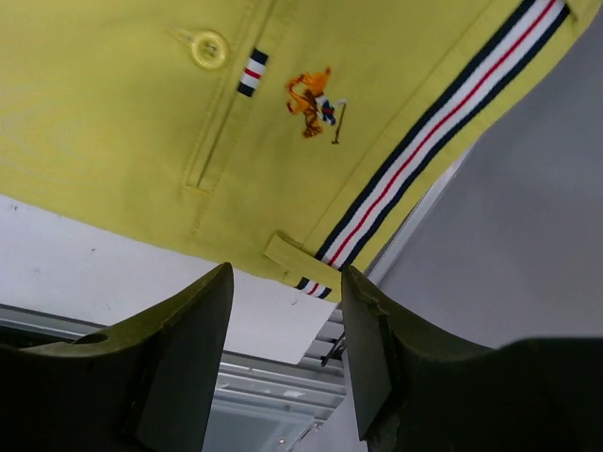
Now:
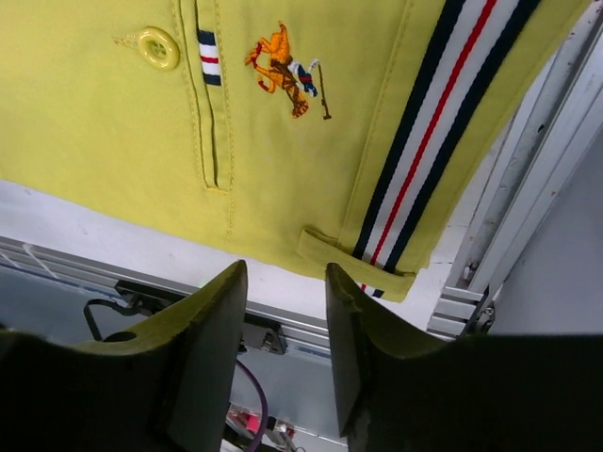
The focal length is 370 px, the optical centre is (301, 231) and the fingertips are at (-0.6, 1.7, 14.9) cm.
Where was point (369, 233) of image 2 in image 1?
[333, 241]
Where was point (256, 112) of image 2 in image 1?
[271, 126]
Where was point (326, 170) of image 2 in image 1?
[313, 185]
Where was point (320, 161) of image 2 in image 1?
[312, 177]
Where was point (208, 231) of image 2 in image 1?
[168, 230]
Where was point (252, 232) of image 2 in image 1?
[222, 234]
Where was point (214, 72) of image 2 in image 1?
[251, 85]
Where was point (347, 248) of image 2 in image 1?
[310, 251]
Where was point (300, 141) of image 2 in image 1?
[300, 157]
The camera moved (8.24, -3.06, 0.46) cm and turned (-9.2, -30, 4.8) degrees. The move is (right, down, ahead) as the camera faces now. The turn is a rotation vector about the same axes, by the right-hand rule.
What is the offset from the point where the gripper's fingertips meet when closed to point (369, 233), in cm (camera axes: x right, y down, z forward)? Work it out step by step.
In image 1: (333, 241)
Lens distortion: small
Corrected for the turn = (333, 241) rotated by (9.2, 30, -4.8) degrees = (559, 163)
Parallax in x = 559 - 369 = 190 px
Pixels from centre = 559 - 301 = 258 px
Depth = (focal length · move right - pixels from centre · move ahead) / parallax = (370 · 8.24 - 258 · 0.46) / 190 = (3048.8 - 118.68) / 190 = 2930.12 / 190 = 15.4 cm
Right of the camera = (x - centre x) · depth / focal length = (369 - 301) · 15.4 / 370 = 2.8 cm
Down from the camera = (y - centre y) · depth / focal length = (233 - 231) · 15.4 / 370 = 0.1 cm
From the fingertips = (right, down, depth) - fingertips = (2.8, 0.1, 15.4) - (-0.6, 1.7, 14.9) = (3.4, -1.6, 0.5) cm
Between the fingers? no
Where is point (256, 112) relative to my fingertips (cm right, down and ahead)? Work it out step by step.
In image 1: (271, 126)
Lens distortion: small
Corrected for the turn = (271, 126) rotated by (9.2, 30, -4.8) degrees = (468, 37)
Parallax in x = 468 - 256 = 212 px
Pixels from centre = 468 - 301 = 167 px
Depth = (focal length · move right - pixels from centre · move ahead) / parallax = (370 · 8.24 - 167 · 0.46) / 212 = (3048.8 - 76.82) / 212 = 2971.98 / 212 = 14.0 cm
Right of the camera = (x - centre x) · depth / focal length = (256 - 301) · 14.0 / 370 = -1.7 cm
Down from the camera = (y - centre y) · depth / focal length = (112 - 231) · 14.0 / 370 = -4.5 cm
From the fingertips = (right, down, depth) - fingertips = (-1.7, -4.5, 14.0) - (-0.6, 1.7, 14.9) = (-1.1, -6.2, -0.9) cm
Between the fingers? no
